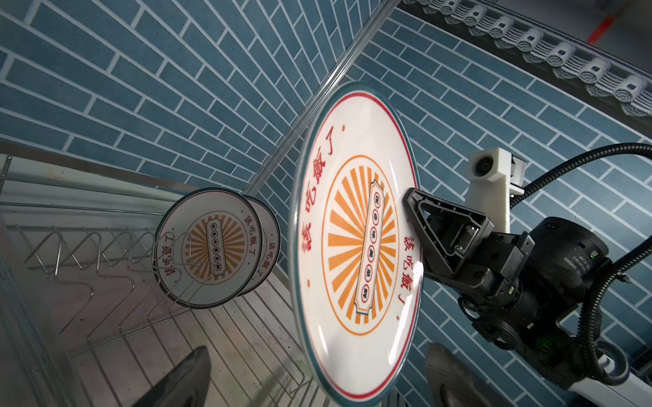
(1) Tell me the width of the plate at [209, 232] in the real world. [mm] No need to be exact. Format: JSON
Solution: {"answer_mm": 159}
